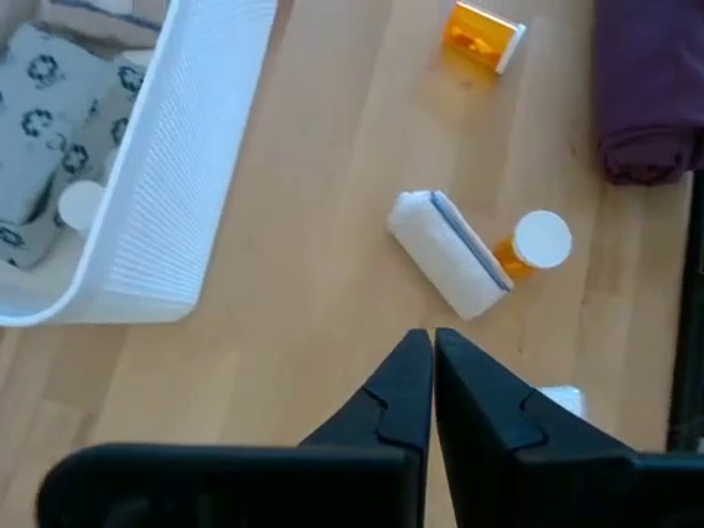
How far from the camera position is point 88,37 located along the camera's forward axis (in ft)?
1.362

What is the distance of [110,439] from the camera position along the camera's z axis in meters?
0.384

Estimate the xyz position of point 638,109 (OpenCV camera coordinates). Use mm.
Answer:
(244, -132, 393)

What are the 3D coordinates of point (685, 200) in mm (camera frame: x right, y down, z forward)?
(335, -64, 460)

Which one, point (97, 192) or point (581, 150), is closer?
point (97, 192)

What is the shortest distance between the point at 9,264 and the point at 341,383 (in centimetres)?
29.1

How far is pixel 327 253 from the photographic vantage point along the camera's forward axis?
42.7 centimetres

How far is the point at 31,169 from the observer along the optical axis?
0.376 m

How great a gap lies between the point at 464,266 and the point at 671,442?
256 millimetres

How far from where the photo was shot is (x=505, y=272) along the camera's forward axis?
422mm

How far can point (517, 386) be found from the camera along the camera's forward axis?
2.89 inches

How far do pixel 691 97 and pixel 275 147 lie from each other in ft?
1.166

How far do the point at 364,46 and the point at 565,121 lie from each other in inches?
8.44

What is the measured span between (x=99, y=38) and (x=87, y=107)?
0.227ft

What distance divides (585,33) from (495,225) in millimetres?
241

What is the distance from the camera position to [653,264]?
446 mm

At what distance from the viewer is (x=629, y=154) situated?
40.1 centimetres

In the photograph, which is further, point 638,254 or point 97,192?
point 638,254

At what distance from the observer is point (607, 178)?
449 mm

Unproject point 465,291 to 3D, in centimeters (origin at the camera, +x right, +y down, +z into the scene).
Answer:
(9.5, 2.3, 39.2)
